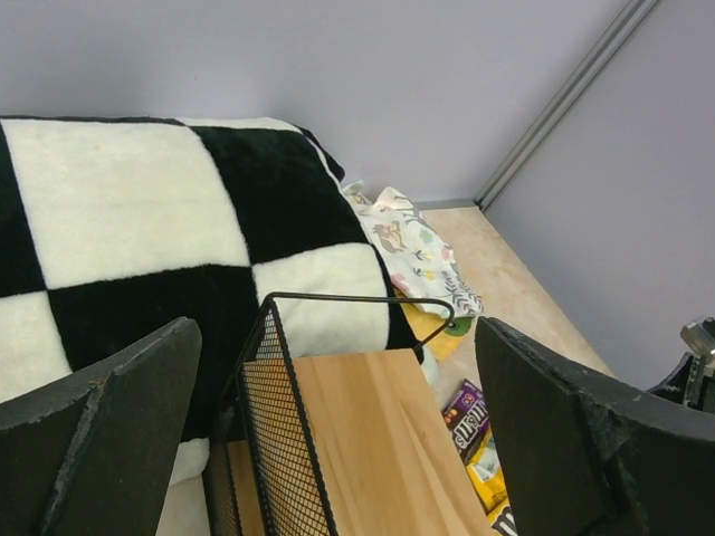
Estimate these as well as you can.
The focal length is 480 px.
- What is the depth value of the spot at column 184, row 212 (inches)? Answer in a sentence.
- Relative to the camera, the spot at column 184, row 212 sits at a depth of 14.6 in.
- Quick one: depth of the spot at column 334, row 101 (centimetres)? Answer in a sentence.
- From the viewpoint of this photo, the spot at column 334, row 101 is 63.8 cm away.
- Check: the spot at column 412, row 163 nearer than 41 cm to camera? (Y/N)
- N
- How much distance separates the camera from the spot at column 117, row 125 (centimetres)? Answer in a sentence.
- The distance between the lens and the spot at column 117, row 125 is 39.5 cm.
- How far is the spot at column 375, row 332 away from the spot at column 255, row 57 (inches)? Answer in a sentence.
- The direct distance between the spot at column 375, row 332 and the spot at column 255, row 57 works out to 13.1 in.
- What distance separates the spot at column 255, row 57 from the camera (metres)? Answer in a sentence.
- In this image, the depth of the spot at column 255, row 57 is roughly 0.534 m.
